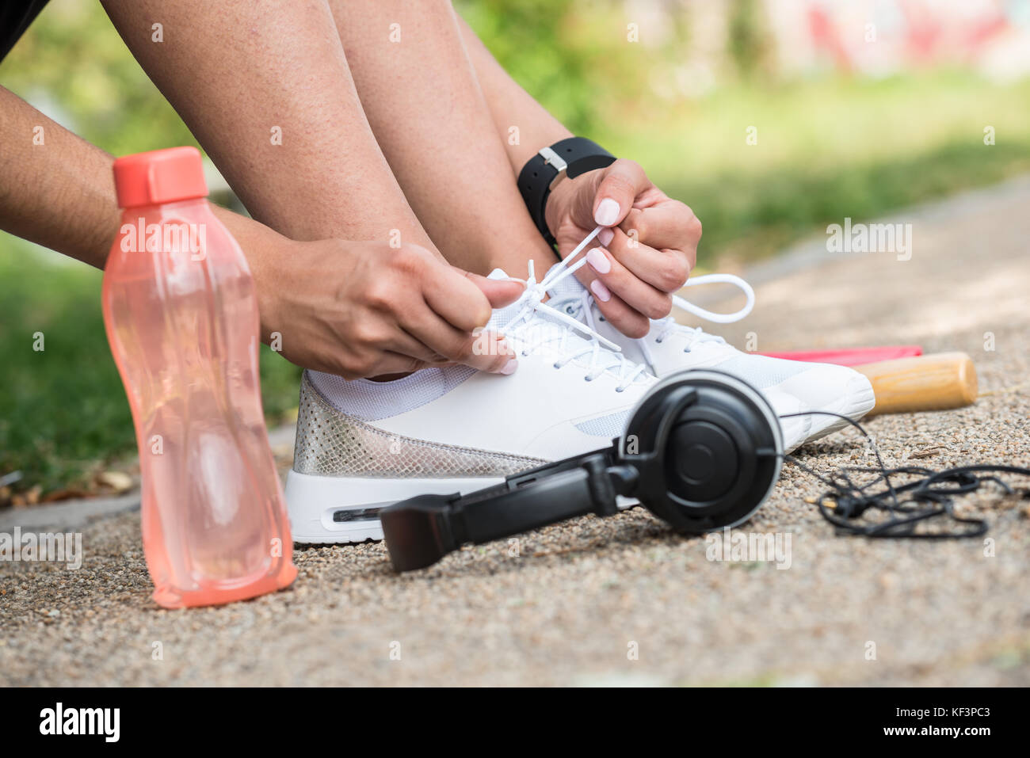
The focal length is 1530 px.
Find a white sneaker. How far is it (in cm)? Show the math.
Position in the image: (453, 424)
Opposite edges: (287, 486), (642, 366)
Span in pixels = √((642 − 287)² + (486 − 366)²) = 375 px
Real span ≈ 18.8 cm
Distance from the camera = focal length × real span ÷ span in pixels = 1530 × 18.8 ÷ 375 = 76.7 cm
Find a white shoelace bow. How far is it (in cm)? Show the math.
Position in the image: (660, 323)
Opposite edges: (541, 284), (747, 313)
Span in pixels = √((747 − 541)² + (313 − 284)²) = 208 px
Real span ≈ 11.4 cm
Distance from the camera = focal length × real span ÷ span in pixels = 1530 × 11.4 ÷ 208 = 83.9 cm
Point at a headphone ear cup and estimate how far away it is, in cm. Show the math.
Position in the image: (704, 450)
Opposite edges: (699, 370), (709, 531)
Span in pixels = √((709 − 699)² + (531 − 370)²) = 161 px
Real span ≈ 7.0 cm
Distance from the camera = focal length × real span ÷ span in pixels = 1530 × 7.0 ÷ 161 = 66.5 cm
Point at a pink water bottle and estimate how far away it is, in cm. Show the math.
Position in the image: (192, 388)
Opposite edges: (155, 150), (226, 602)
Span in pixels = √((226 − 155)² + (602 − 150)²) = 458 px
Real span ≈ 20.2 cm
Distance from the camera = focal length × real span ÷ span in pixels = 1530 × 20.2 ÷ 458 = 67.5 cm
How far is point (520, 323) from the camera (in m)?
0.783
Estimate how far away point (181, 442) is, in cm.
67.6
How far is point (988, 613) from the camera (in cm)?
57.2
